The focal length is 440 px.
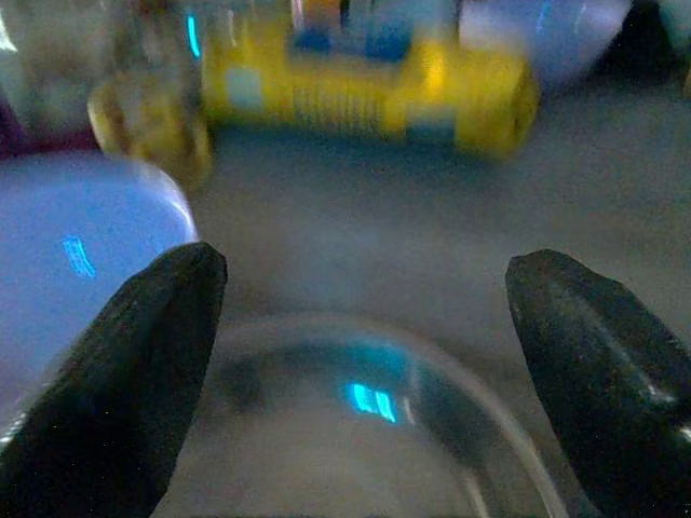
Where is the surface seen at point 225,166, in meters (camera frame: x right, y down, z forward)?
(-0.089, -0.062, 0.326)

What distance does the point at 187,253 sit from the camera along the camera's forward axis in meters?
0.088

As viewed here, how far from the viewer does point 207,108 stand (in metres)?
0.324

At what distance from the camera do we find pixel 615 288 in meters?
0.074

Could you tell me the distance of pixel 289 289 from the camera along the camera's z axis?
230 millimetres

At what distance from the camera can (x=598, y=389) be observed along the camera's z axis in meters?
0.065

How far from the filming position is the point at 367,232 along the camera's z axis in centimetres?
26.4

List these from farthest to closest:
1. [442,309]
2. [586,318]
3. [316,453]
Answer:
[442,309], [316,453], [586,318]

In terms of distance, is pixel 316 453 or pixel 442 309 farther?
pixel 442 309

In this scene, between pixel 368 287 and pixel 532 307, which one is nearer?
pixel 532 307

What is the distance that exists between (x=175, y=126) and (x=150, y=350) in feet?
0.910

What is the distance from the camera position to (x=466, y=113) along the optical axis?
0.270 m

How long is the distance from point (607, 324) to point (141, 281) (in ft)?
0.251

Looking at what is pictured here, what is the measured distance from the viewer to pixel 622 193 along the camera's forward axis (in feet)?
0.920

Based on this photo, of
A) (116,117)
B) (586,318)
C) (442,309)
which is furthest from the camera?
(116,117)

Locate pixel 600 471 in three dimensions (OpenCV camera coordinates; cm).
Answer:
(3.9, 3.4, 6.5)

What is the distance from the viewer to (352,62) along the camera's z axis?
1.014 feet

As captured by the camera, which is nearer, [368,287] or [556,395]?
[556,395]

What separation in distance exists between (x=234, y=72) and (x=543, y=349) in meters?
0.301

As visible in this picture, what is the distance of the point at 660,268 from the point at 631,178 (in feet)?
0.288

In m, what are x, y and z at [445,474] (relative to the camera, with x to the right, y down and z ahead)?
(0.035, 0.078, 0.148)

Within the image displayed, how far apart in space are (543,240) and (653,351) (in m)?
0.206

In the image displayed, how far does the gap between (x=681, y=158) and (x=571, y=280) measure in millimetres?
312
